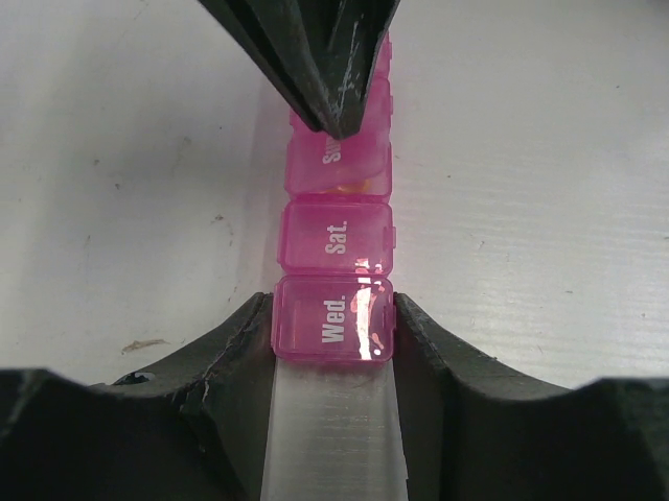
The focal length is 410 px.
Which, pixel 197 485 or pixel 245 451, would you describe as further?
pixel 245 451

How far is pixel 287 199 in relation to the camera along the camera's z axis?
0.564 feet

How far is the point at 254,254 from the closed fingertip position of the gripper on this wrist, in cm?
4.0

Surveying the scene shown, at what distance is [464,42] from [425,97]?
41 mm

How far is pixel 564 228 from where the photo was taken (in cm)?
16.7

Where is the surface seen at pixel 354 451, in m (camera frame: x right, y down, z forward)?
(0.007, 0.067, 0.140)

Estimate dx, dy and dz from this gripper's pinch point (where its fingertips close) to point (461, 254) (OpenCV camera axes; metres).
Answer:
(0.050, -0.018, 0.014)

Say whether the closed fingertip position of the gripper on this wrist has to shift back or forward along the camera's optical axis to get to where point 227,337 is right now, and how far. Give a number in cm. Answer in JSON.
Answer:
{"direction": "back", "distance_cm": 5.0}

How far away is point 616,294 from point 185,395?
0.16m

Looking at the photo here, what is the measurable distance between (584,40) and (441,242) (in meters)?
0.14

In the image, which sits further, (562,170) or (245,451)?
(562,170)

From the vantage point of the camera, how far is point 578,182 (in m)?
0.17

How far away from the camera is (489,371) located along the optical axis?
8.0 centimetres

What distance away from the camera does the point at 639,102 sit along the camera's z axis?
0.619 ft

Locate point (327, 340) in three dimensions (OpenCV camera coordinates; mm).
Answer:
(-2, 27, 129)

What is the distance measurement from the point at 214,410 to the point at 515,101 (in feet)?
0.61

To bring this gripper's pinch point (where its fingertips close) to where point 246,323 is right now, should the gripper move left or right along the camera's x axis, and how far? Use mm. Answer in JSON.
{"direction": "left", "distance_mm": 24}

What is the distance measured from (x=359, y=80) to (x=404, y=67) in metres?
0.09

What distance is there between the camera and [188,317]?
15.5 centimetres

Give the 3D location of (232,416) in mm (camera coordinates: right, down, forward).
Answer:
(-21, 34, 85)

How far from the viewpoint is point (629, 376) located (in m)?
0.15

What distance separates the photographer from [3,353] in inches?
5.93

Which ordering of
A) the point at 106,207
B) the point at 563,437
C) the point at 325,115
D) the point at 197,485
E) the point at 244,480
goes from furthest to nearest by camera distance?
the point at 106,207 > the point at 325,115 > the point at 244,480 > the point at 197,485 > the point at 563,437

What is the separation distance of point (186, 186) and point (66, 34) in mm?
112

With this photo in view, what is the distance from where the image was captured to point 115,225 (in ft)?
0.55

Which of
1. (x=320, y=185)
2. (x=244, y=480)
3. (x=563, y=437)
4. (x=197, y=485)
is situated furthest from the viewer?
(x=320, y=185)

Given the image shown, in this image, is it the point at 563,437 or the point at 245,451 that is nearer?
the point at 563,437
